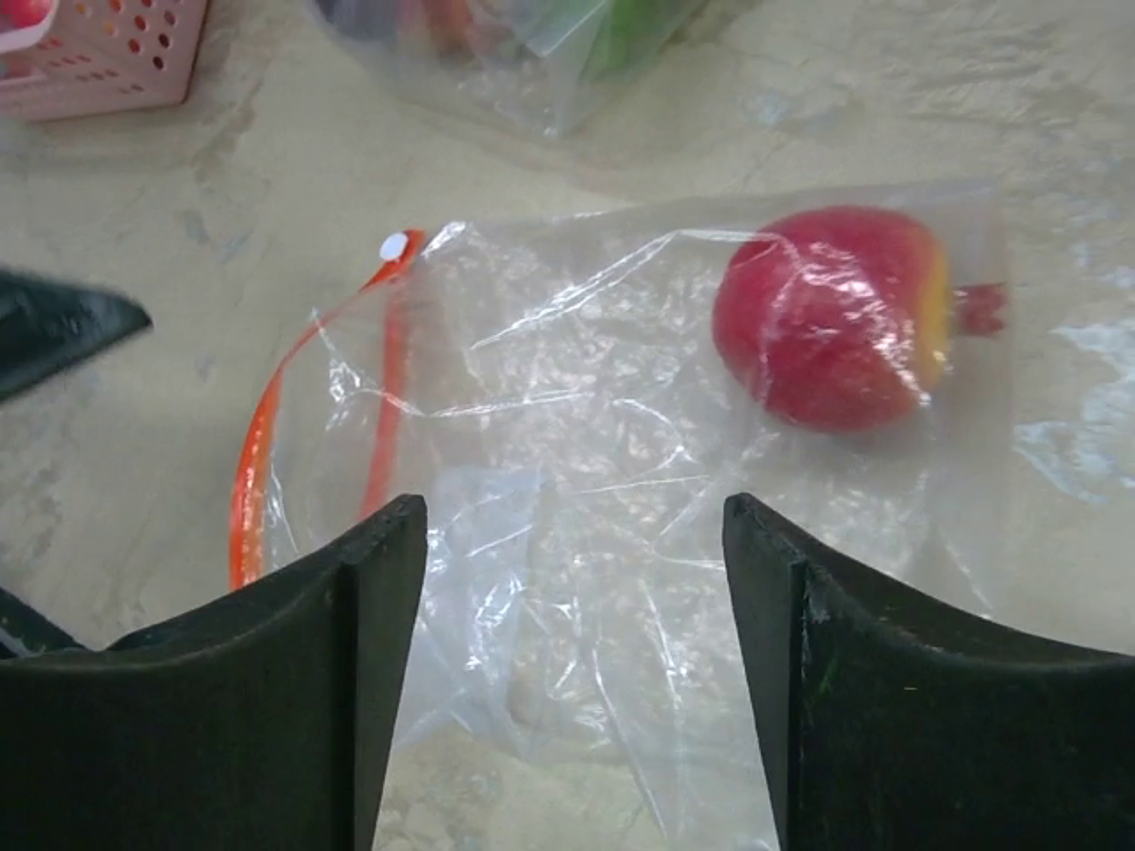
(1) How wide does the hand have to open to take the round red apple at [834, 311]? In centimeters, please.
Solution: Approx. 6.9 cm
